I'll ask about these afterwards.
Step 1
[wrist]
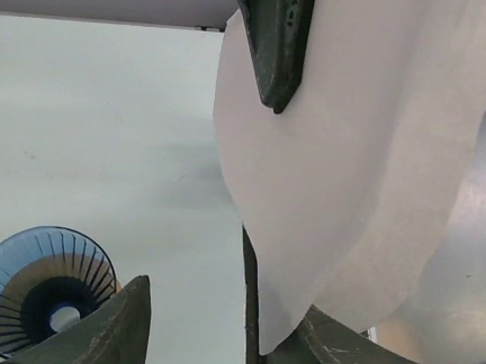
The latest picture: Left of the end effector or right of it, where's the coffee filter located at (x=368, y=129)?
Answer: right
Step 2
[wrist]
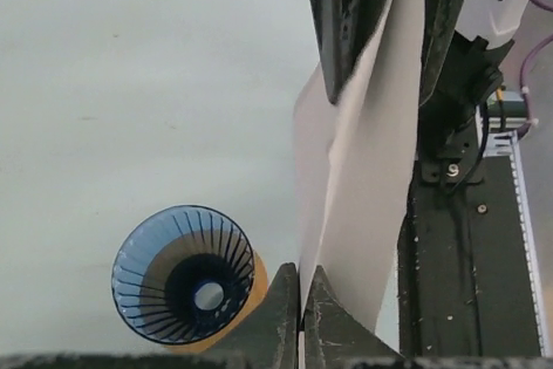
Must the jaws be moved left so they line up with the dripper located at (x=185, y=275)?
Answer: yes
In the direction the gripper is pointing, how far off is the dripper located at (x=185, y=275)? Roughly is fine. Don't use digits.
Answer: twelve centimetres
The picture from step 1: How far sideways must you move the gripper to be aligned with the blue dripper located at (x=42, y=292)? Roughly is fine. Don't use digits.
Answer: left by thirteen centimetres
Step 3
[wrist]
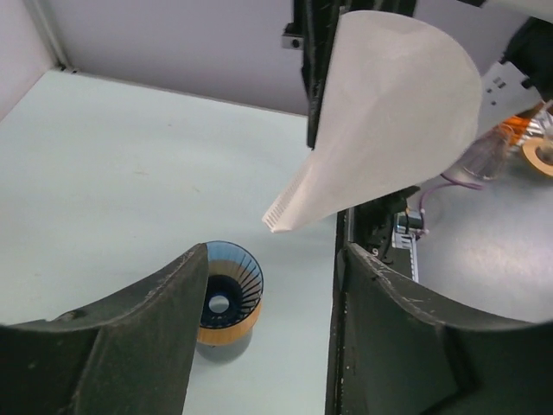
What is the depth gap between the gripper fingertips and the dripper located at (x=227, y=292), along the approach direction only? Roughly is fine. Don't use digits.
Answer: ten centimetres
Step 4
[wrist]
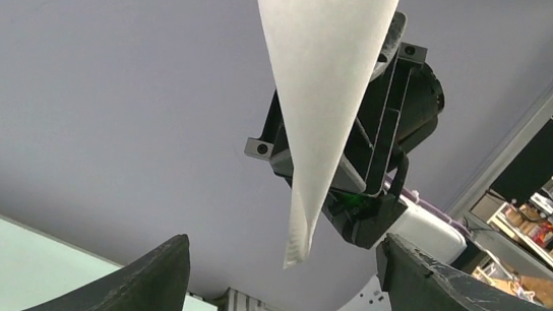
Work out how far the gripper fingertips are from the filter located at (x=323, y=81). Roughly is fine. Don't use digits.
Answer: seven centimetres
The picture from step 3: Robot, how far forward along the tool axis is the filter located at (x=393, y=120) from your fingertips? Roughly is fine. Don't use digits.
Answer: four centimetres
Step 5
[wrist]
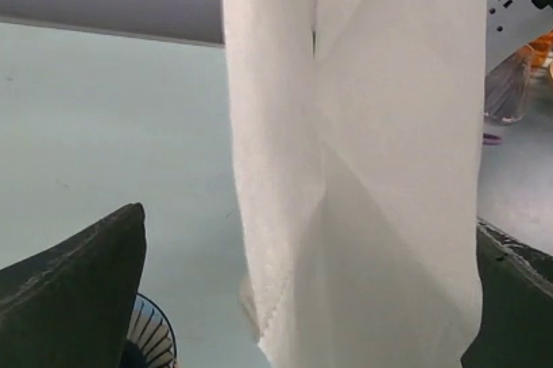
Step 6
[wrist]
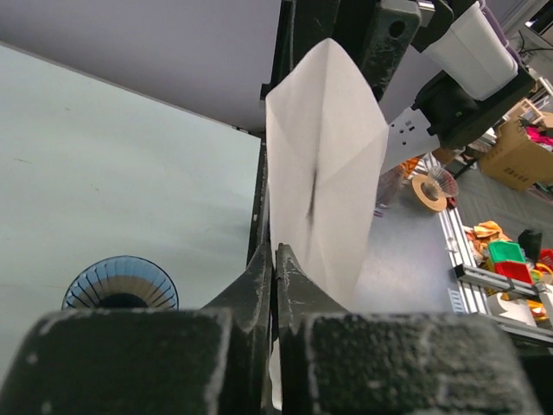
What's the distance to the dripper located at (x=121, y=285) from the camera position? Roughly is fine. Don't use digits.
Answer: thirty-five centimetres
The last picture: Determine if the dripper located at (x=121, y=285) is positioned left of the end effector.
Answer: yes
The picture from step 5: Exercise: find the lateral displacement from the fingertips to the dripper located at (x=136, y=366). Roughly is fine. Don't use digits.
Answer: left by eleven centimetres
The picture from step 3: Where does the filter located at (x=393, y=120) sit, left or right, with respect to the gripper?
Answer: right
